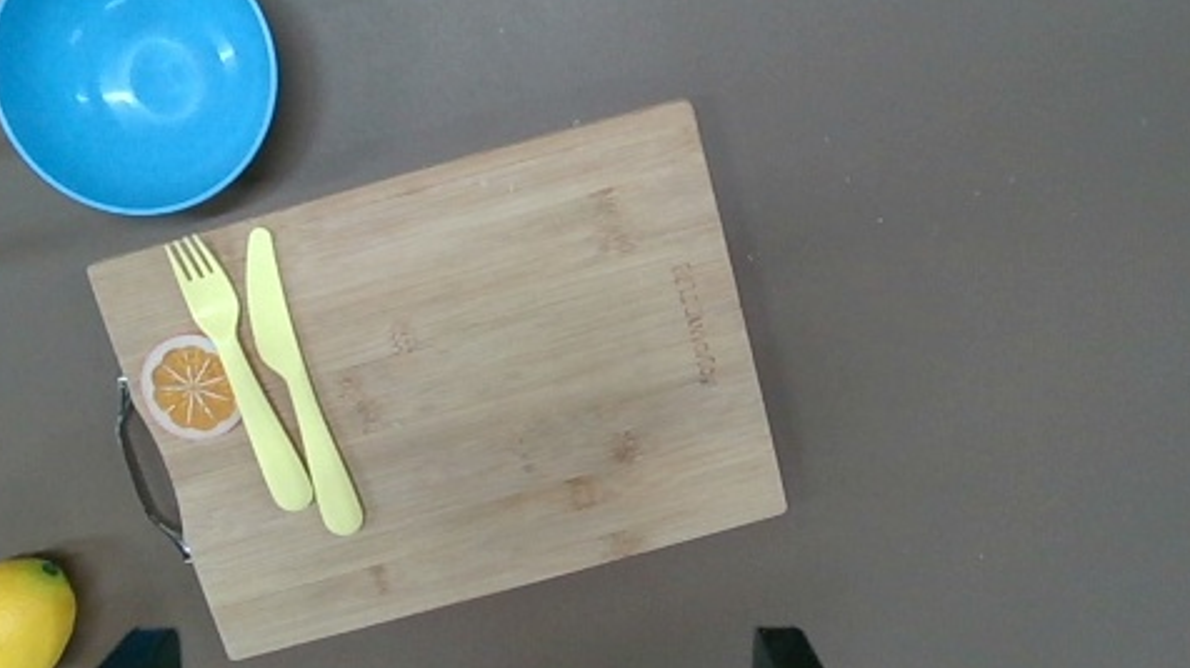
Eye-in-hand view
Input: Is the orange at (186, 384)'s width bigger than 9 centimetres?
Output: No.
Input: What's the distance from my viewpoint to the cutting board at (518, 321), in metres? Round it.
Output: Approx. 0.52 metres.
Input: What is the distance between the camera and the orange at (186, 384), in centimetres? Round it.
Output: Approx. 51 centimetres.
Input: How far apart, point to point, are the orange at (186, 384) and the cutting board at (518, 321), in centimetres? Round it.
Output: Approx. 18 centimetres.
